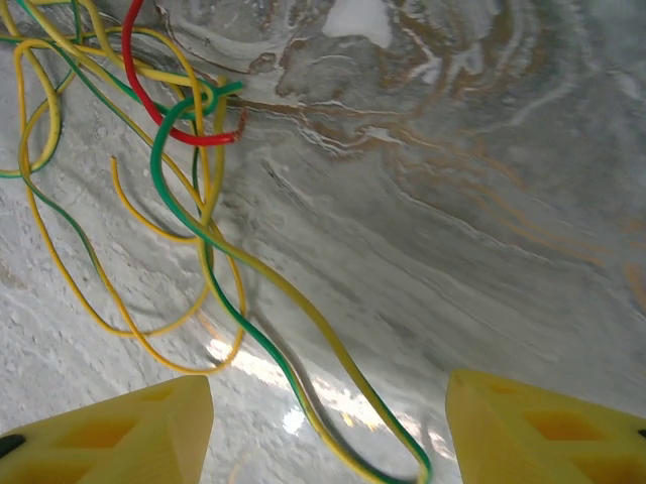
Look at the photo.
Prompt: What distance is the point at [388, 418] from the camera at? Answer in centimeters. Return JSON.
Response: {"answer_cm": 12.3}

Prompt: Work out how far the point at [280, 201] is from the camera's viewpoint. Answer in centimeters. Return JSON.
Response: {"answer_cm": 12.9}

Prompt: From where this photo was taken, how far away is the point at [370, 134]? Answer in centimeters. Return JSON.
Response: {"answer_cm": 12.1}

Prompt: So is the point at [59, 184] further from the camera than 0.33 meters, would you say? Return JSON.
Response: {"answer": false}

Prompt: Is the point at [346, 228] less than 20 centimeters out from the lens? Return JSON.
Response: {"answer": true}

